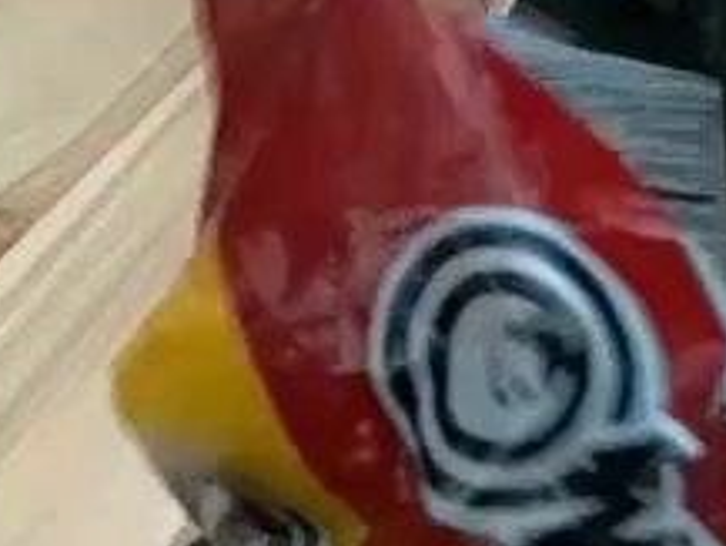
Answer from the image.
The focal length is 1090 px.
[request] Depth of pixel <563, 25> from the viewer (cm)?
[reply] 47.8 centimetres
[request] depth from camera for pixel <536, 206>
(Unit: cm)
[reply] 5.5 centimetres
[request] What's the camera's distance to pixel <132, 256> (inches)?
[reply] 13.3 inches
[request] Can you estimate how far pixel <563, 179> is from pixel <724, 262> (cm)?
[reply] 1.8 centimetres
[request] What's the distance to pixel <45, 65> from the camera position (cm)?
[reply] 37.7 centimetres
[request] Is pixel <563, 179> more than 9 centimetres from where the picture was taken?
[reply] no
